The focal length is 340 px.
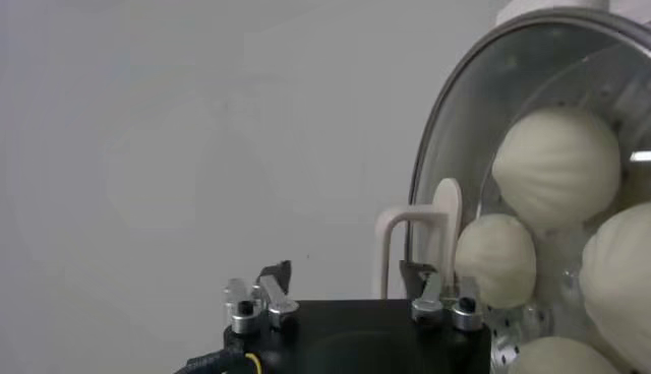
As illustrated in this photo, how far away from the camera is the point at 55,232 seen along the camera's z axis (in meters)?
0.508

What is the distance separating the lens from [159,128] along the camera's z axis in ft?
1.656

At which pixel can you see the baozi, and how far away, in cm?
(554,164), 19.1 cm

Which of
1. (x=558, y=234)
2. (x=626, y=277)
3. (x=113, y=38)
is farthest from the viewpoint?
(x=113, y=38)

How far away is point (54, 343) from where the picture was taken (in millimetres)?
520

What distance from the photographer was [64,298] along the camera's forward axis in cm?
51.6

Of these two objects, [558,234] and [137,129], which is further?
[137,129]

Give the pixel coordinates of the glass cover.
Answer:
[426, 173]

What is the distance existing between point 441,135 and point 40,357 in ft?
2.210

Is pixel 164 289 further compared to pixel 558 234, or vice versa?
pixel 164 289

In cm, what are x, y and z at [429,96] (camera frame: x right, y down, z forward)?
(15.8, -14.7, 52.1)

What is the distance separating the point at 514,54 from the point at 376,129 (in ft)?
1.021

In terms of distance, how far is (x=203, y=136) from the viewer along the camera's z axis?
20.02 inches

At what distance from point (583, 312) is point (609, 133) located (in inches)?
4.42

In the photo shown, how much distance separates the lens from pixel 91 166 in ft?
1.653

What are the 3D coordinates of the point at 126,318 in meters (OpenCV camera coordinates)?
(-0.318, 0.202, 0.521)

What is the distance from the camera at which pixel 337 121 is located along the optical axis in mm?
517

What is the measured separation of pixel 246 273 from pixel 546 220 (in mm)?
428

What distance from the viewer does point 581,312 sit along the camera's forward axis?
21.1 centimetres
